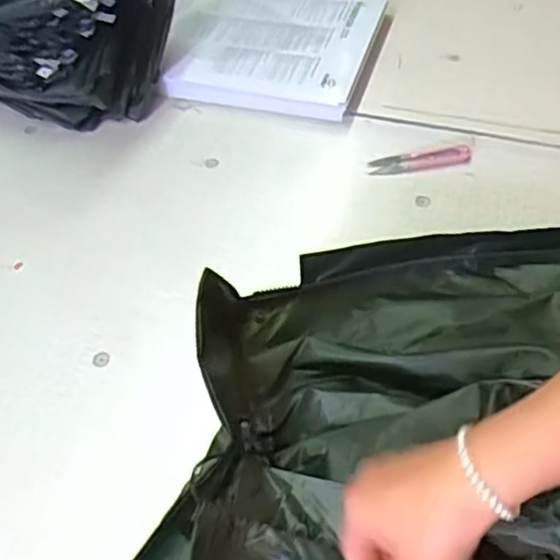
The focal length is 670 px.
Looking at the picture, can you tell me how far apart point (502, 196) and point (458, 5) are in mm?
312

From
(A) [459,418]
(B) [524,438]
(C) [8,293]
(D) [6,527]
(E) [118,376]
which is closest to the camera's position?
(B) [524,438]

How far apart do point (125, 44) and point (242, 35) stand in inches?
5.63

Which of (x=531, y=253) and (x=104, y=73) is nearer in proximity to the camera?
(x=531, y=253)

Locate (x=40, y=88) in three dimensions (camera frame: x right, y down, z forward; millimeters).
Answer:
(-250, -201, 710)

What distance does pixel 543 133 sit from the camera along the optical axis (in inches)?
26.57

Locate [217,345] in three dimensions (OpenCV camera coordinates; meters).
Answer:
(-0.043, 0.045, 0.477)

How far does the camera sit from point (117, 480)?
19.97 inches

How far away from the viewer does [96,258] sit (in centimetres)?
65.2

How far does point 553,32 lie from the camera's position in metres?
0.783

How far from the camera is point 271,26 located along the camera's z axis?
794 millimetres

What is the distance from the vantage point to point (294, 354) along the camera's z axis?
1.801 feet

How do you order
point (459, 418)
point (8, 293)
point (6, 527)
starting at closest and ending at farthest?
point (459, 418), point (6, 527), point (8, 293)

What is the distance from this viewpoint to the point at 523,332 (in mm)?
528

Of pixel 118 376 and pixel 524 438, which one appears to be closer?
pixel 524 438

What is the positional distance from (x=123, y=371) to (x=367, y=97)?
399 mm

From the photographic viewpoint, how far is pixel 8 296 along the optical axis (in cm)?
62.6

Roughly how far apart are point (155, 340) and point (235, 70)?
1.069 feet

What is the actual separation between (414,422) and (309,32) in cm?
50.7

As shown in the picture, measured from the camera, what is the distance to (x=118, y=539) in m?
0.485

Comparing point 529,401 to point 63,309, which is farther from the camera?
point 63,309

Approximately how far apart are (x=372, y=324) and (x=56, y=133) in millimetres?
424

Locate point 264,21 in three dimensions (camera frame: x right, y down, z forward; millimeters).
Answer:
(-19, -313, 803)
